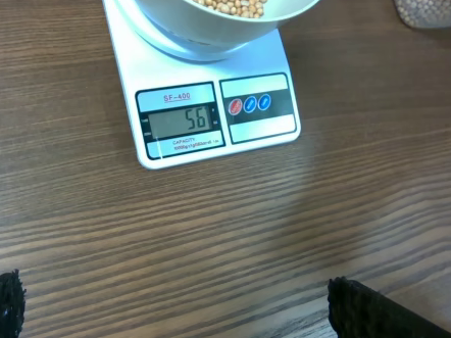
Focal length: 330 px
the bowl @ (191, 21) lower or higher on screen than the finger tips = higher
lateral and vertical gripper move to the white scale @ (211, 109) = 2.3 centimeters right, then 0.1 centimeters up
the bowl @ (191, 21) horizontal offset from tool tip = 0.5 centimeters right
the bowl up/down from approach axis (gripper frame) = 6.8 centimeters up
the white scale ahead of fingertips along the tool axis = 20.1 centimeters
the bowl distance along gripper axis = 16.1 centimeters
